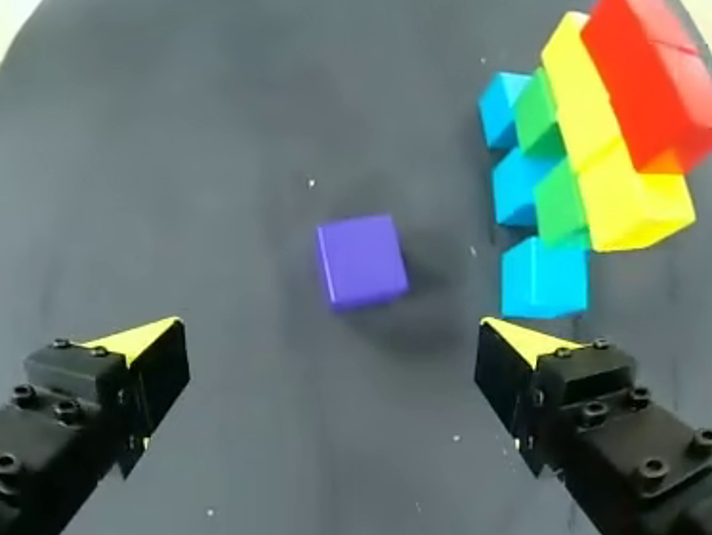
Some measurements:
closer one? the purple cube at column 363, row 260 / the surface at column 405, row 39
the purple cube at column 363, row 260

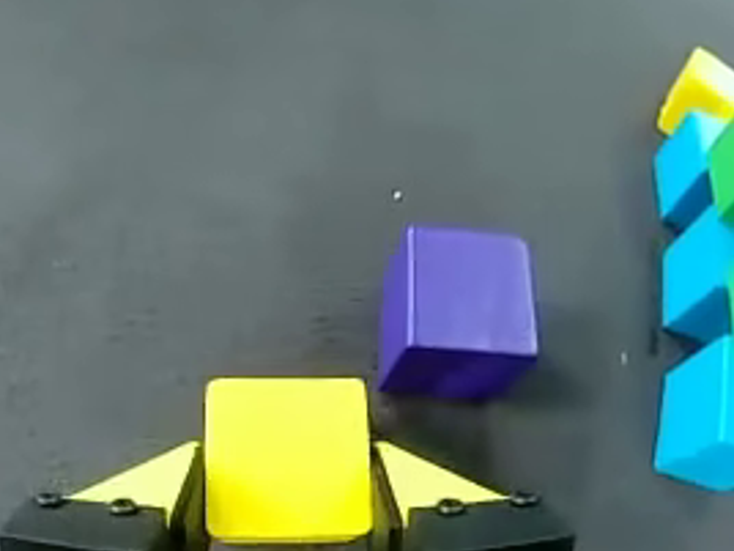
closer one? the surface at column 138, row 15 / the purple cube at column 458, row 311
the purple cube at column 458, row 311

